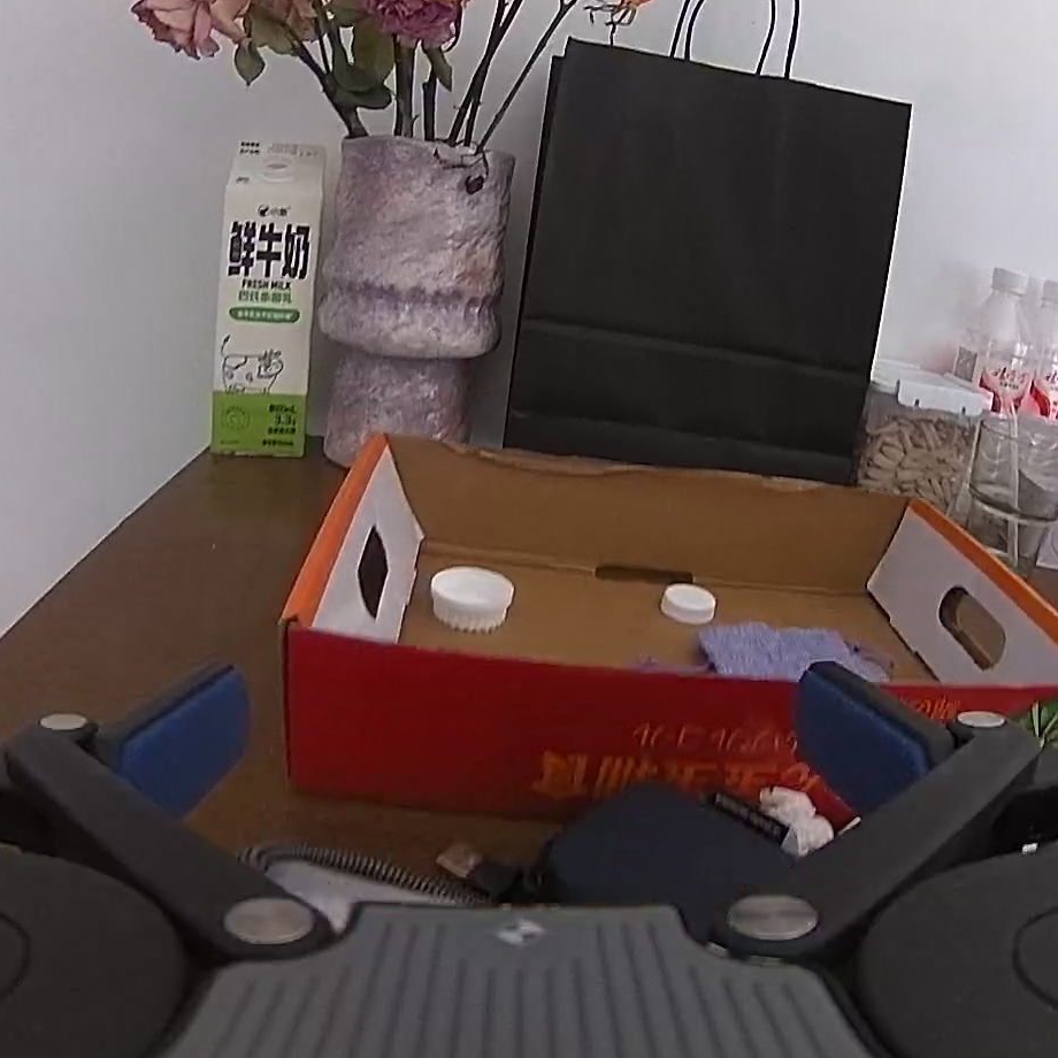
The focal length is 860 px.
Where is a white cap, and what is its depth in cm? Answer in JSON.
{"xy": [469, 599], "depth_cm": 40.9}
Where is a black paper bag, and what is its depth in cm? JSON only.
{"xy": [712, 225], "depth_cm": 55.3}
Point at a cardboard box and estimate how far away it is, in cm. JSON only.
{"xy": [590, 692], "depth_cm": 26.1}
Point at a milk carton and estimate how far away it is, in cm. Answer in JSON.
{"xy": [277, 184], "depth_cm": 55.9}
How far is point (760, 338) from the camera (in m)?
0.569
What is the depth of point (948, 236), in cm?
64.7
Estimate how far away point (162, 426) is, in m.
0.706
